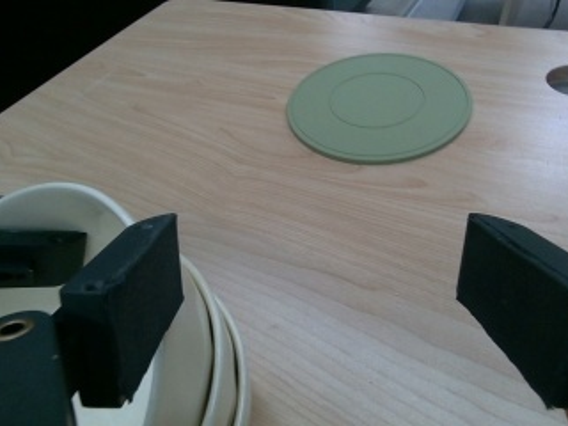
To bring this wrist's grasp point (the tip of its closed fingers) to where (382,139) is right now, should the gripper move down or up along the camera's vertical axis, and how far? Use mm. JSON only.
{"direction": "up", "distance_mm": 66}

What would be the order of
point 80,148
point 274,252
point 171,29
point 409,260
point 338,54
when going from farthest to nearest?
point 171,29, point 338,54, point 80,148, point 274,252, point 409,260

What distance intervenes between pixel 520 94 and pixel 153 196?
320 millimetres

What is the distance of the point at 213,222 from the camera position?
28.8 cm

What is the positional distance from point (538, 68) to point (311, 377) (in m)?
0.336

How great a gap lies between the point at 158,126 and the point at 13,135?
0.563 ft

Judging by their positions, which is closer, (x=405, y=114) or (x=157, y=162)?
(x=405, y=114)

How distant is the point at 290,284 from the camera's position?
0.801 ft

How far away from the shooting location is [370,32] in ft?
1.414

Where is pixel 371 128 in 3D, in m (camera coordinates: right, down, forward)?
(0.073, -0.070, 0.320)

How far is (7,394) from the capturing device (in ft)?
0.157

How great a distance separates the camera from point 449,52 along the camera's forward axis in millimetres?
382

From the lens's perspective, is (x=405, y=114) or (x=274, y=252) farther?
(x=405, y=114)

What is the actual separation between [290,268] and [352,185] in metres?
0.083

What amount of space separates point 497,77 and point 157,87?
0.344 metres

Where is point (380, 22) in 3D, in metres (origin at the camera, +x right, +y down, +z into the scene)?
(0.112, -0.221, 0.443)

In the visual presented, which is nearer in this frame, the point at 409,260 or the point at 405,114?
the point at 409,260

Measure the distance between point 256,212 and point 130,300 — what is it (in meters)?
0.219

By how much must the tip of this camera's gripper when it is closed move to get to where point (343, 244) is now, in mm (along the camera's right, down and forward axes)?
(29, 14, 145)

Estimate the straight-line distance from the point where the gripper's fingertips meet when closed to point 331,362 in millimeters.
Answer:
124

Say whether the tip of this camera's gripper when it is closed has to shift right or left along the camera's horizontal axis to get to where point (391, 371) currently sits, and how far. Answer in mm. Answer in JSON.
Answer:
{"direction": "right", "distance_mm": 46}

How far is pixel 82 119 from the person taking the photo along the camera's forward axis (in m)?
0.412

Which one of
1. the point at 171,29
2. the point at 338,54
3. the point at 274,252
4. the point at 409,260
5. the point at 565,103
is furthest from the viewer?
the point at 171,29

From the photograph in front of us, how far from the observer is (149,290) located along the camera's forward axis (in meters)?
0.078

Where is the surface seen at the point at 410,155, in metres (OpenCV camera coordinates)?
(0.097, -0.044, 0.294)

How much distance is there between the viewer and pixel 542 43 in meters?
0.367

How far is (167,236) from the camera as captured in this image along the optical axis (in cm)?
8.7
